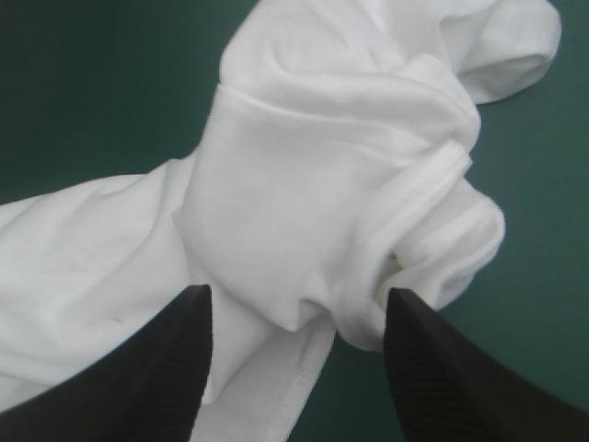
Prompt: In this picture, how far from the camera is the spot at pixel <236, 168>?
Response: About 0.160 metres.

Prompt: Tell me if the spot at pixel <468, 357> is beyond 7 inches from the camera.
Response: Nope.

